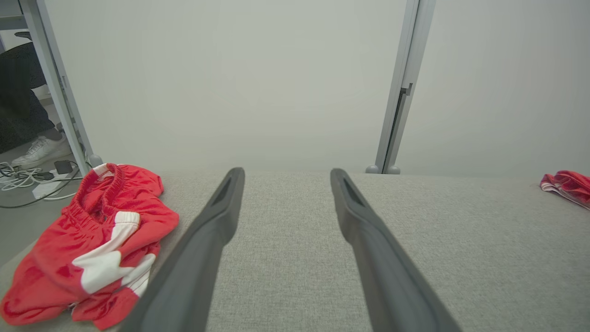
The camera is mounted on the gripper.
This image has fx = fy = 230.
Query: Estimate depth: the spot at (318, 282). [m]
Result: About 0.228m.
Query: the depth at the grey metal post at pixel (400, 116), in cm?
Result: About 67.5cm.
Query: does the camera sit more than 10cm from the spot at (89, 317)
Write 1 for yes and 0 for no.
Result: 1
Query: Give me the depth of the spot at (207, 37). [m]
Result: About 0.599m.
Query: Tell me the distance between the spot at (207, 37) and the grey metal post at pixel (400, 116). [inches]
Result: About 23.4in.
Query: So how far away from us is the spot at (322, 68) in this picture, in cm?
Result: About 62.2cm.
